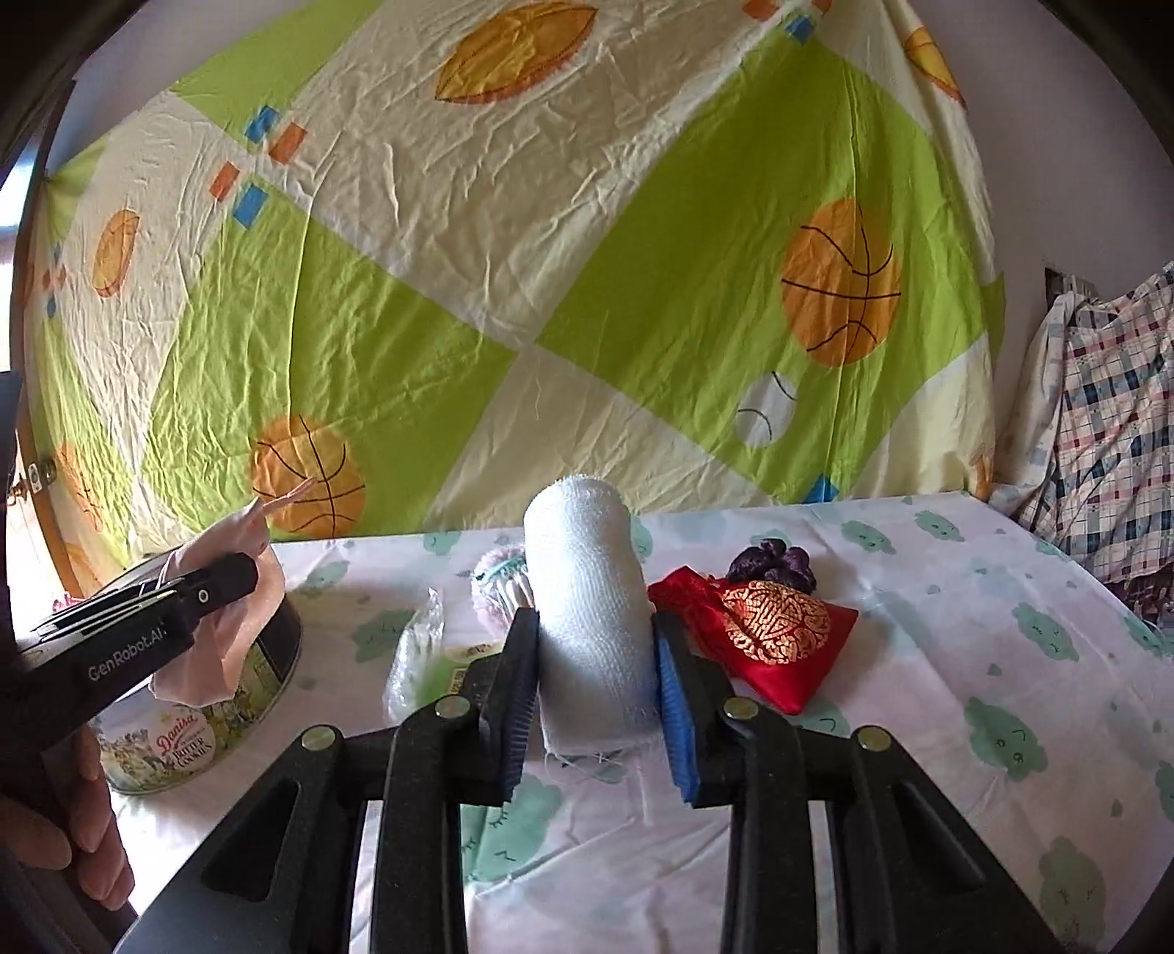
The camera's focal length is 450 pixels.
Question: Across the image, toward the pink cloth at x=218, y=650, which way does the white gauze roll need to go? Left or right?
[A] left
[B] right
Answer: A

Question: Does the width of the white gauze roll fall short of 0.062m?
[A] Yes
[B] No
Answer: A

